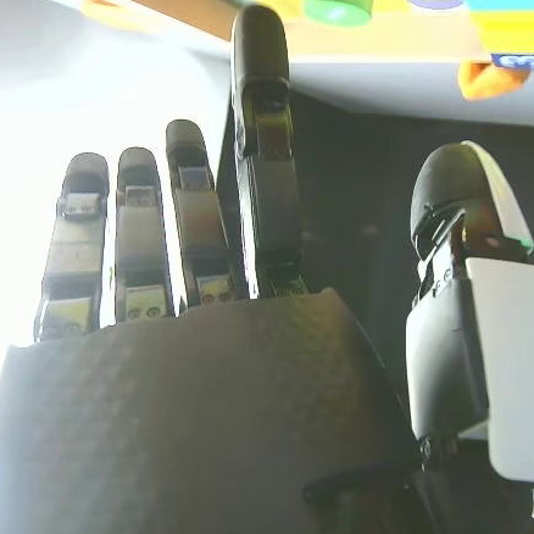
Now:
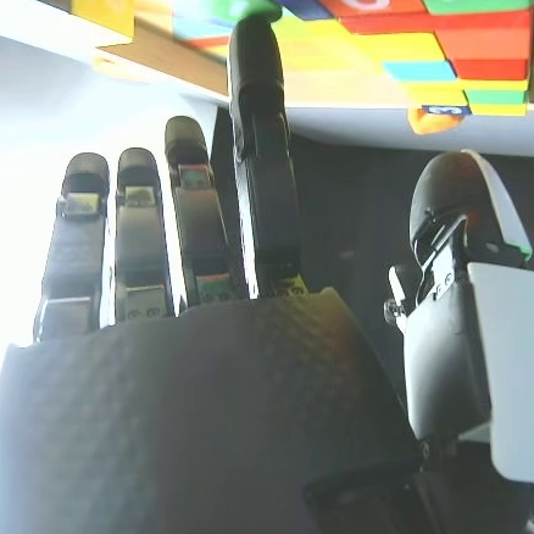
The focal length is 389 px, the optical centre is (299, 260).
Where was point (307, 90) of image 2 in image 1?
[339, 39]
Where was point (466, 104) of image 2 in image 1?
out of view
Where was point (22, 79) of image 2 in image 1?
[11, 30]
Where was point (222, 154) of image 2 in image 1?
hidden
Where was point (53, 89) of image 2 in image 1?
[46, 42]
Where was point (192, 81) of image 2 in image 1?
[197, 24]
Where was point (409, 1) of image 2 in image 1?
out of view
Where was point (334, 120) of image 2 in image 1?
[365, 83]
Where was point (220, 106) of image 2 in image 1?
hidden
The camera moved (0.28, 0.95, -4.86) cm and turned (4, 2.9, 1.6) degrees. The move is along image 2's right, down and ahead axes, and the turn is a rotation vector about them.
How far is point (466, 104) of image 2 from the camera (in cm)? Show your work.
Match in image 1: out of view, so can't triangulate
Estimated depth ~ 21.8 cm
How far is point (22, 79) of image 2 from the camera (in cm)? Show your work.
Match in image 1: (11, 30)
Lens distortion: too large to triangulate
Estimated depth ~ 36.9 cm
